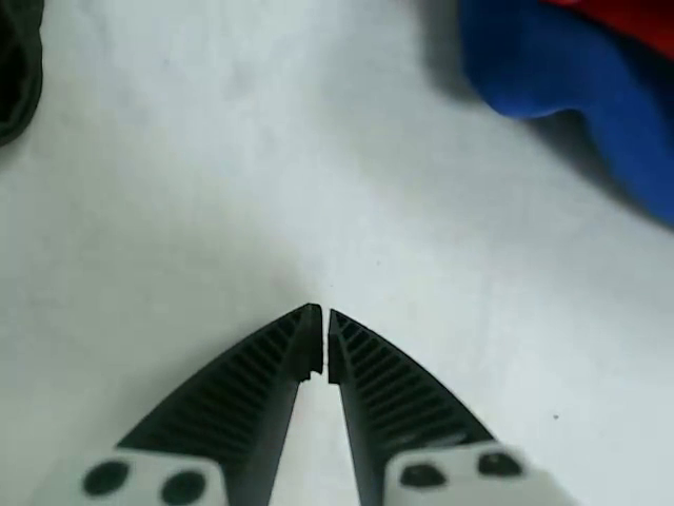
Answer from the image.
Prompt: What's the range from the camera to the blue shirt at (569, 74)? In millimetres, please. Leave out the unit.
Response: 115

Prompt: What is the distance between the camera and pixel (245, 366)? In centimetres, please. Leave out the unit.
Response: 10.4

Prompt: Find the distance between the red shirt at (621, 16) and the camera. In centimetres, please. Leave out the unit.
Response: 10.5

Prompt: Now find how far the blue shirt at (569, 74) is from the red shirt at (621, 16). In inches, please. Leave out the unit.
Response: 0.6

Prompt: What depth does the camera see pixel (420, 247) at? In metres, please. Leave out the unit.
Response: 0.140

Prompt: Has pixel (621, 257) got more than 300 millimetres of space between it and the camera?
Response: no

